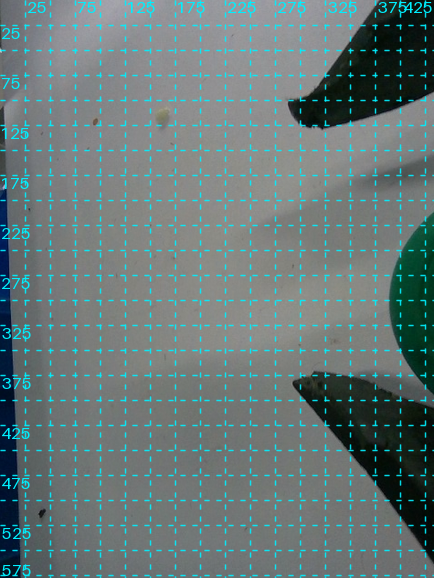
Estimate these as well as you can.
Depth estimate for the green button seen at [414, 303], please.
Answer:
77 millimeters
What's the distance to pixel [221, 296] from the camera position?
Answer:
162 millimeters
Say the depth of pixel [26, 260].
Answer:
256 millimeters
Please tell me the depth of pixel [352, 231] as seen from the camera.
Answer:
134 millimeters
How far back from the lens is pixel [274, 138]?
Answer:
159 millimeters
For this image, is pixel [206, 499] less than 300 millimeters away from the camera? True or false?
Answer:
True
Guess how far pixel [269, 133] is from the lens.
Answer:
160 millimeters
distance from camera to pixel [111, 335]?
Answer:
198 millimeters
